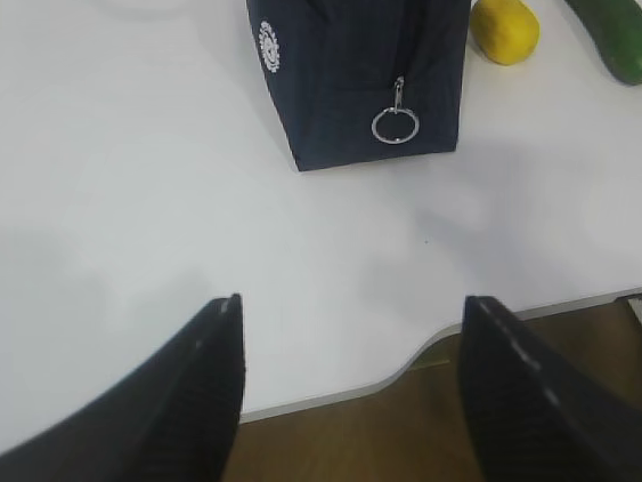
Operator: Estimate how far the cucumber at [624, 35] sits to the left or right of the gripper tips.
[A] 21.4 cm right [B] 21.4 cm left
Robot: [A]
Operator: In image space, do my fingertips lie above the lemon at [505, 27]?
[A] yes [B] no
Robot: [B]
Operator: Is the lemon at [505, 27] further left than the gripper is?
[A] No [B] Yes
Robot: [A]
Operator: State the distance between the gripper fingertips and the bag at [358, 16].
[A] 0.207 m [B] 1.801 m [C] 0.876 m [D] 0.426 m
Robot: [A]
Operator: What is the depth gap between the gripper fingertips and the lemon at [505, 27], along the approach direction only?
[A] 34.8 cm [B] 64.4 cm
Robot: [A]
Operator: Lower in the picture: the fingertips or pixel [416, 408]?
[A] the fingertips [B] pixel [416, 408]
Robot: [B]
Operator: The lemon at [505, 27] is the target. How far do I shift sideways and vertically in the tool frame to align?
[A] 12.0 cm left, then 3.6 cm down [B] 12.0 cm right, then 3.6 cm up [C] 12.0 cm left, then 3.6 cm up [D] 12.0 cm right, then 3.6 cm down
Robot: [B]
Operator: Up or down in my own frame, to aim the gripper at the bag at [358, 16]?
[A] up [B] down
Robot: [A]
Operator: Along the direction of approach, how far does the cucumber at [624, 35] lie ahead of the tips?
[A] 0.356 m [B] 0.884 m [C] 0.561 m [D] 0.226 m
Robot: [A]
